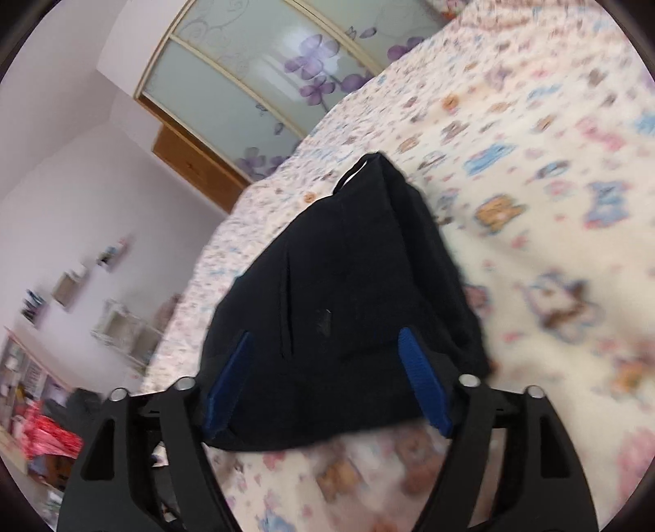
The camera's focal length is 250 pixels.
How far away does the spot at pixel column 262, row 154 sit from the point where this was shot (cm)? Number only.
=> 214.1
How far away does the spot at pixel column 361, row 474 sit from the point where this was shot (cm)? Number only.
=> 11.3
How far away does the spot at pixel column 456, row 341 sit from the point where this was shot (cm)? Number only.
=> 11.3
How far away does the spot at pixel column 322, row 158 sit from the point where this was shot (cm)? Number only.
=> 71.3
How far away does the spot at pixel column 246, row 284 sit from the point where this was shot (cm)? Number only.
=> 26.8
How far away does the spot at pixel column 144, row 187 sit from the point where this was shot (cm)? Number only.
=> 251.9
